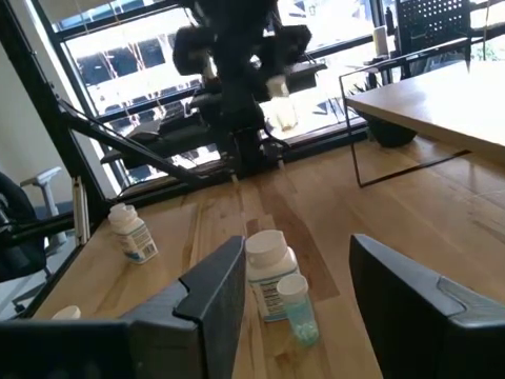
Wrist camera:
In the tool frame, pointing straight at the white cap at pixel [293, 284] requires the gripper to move down.
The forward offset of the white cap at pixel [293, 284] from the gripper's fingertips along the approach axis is 6 inches.
